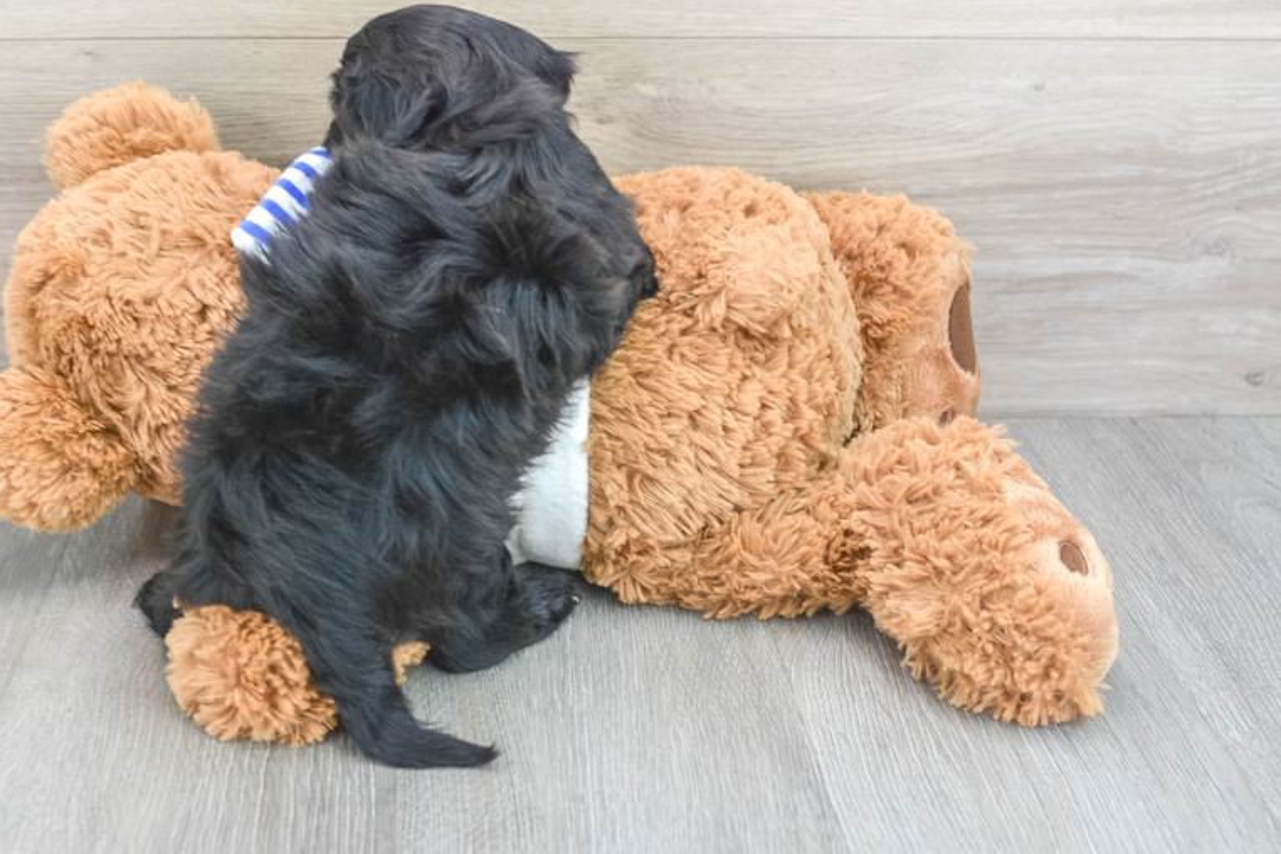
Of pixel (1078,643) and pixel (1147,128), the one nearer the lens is pixel (1078,643).
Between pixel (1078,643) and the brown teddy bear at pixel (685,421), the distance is 6.9 inches.
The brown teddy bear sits 24.1 inches from the camera.
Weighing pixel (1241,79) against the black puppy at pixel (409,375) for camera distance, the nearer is the black puppy at pixel (409,375).
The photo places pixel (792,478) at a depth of 24.7 inches.
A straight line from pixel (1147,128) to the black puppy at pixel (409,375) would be 16.8 inches long.
